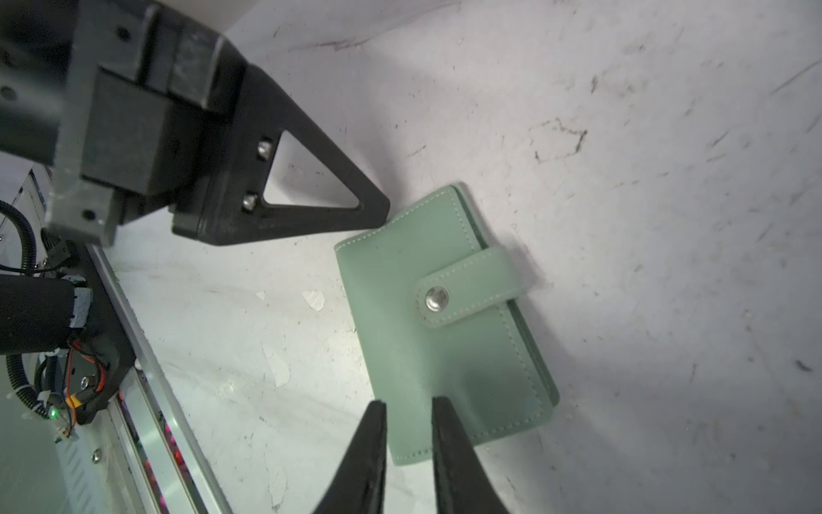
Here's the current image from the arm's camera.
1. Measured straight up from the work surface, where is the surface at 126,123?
It's 11.2 centimetres up.
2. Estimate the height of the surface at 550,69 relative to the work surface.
It's 0.0 centimetres up.
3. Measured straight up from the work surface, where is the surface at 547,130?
Its height is 0.0 centimetres.
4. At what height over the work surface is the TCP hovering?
The drop is 4.8 centimetres.
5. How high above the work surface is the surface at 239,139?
Its height is 8.5 centimetres.
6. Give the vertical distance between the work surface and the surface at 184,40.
Its height is 10.9 centimetres.
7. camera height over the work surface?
The camera is at 14.4 centimetres.
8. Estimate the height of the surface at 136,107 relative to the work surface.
It's 11.2 centimetres up.
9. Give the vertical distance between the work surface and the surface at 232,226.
Its height is 7.7 centimetres.
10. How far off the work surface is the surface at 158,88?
It's 11.0 centimetres up.
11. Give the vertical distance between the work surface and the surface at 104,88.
It's 11.7 centimetres up.
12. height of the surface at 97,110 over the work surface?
It's 11.7 centimetres up.
